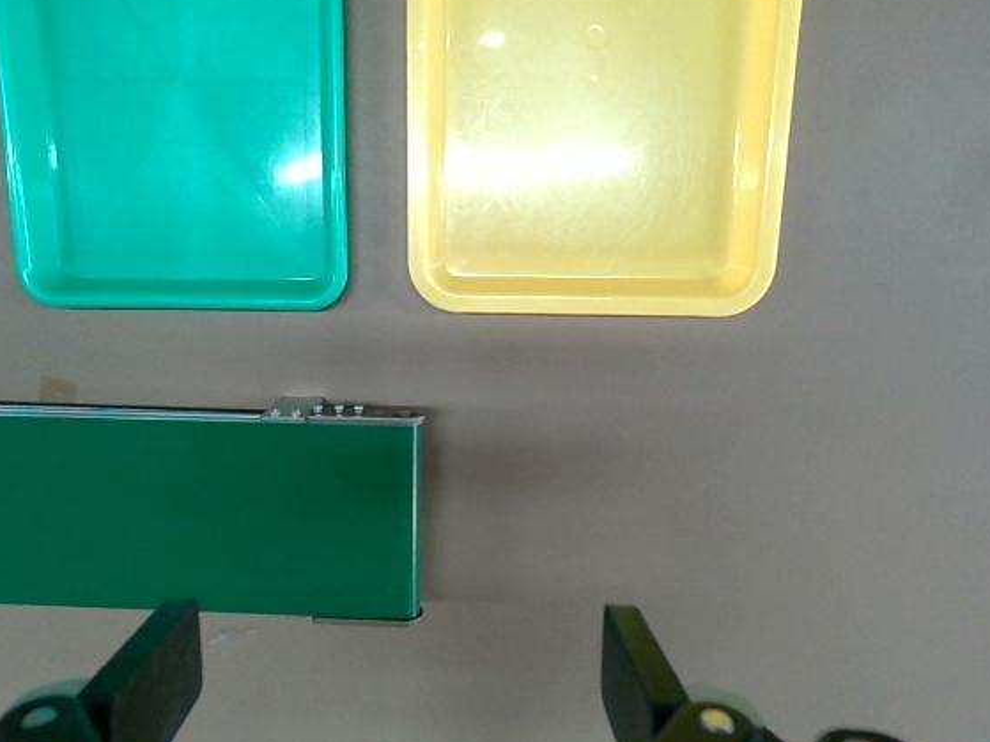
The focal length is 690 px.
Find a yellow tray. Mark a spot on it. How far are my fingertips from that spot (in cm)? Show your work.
Where the fingertips would meet: at (407, 622), depth ≈ 16.4 cm
Yellow tray: at (604, 124), depth ≈ 50.1 cm
Ahead = object depth - fingertip depth = 50.1 - 16.4 = 33.7 cm
Right of the fingertips ≈ 12.2 cm
Down from the fingertips ≈ -24.2 cm
Straight-line distance = √(ahead² + right² + down²) = √(33.7² + 12.2² + (-24.2)²) = 43.2 cm
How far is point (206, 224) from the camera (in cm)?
52.8
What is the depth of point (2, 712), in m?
0.623
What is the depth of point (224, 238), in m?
0.529
